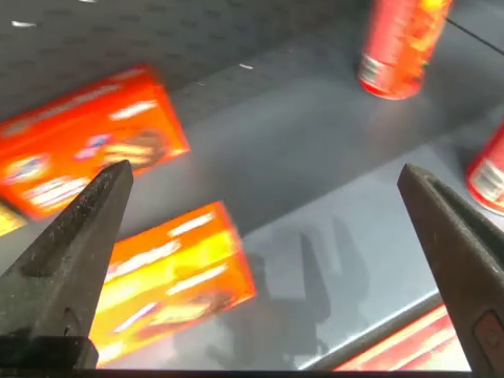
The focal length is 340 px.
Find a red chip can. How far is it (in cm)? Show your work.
Pixel: (407, 20)
Edge pixels: (369, 38), (432, 52)
Size in the image = sqrt((432 - 369)**2 + (52 - 38)**2) = 65 px
Real size ~ 6.4 cm
Depth = focal length * real size / size in the image = 340 * 6.4 / 65 = 33.5 cm
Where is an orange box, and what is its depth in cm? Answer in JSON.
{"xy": [36, 156], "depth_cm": 31.6}
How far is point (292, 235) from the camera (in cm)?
32.0
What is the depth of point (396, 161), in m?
0.35
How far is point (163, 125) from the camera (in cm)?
35.6
